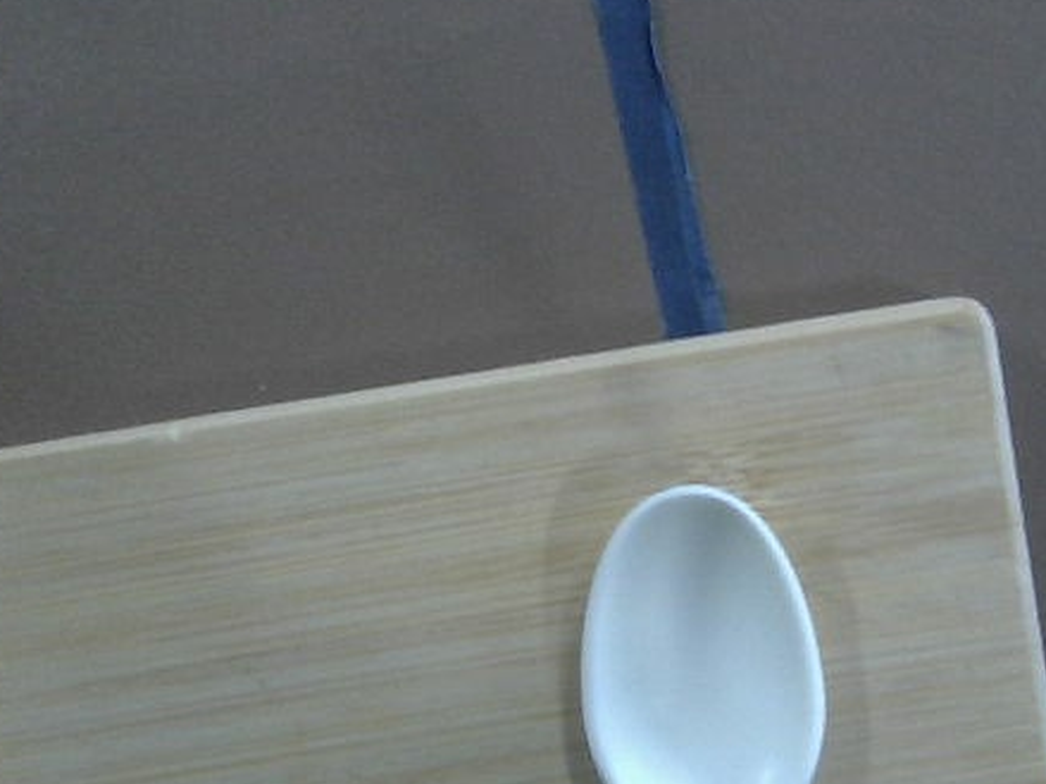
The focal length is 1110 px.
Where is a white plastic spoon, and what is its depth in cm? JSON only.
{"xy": [704, 675], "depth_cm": 15.4}
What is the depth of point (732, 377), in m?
0.161
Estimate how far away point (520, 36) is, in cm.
17.5
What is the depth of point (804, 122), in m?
0.176
